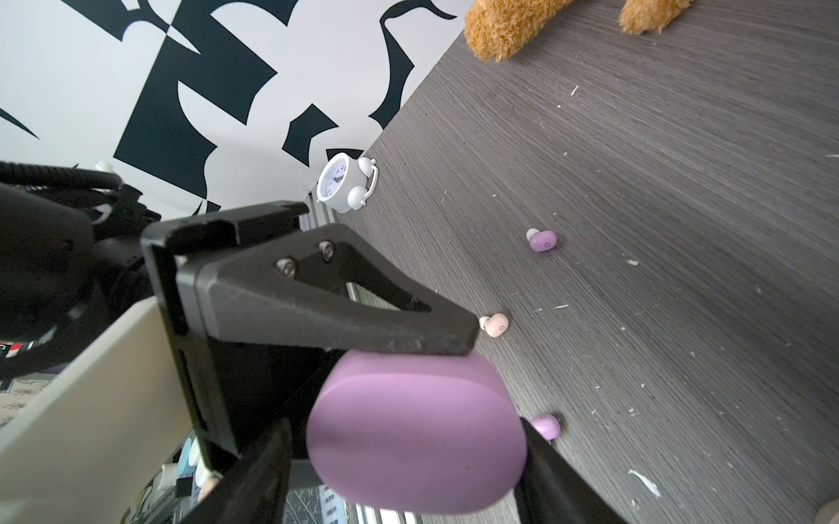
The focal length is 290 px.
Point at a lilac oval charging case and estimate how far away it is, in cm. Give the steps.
Location: (415, 432)
Endpoints: (306, 432), (523, 432)
Size in the image = 523 - 306 = 217 px
Physical size ~ 5.9 cm
Depth = focal length * physical size / size in the image = 290 * 5.9 / 217 = 7.9 cm
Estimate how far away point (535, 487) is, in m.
0.08
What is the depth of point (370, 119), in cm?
57.3
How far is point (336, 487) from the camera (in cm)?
8.4
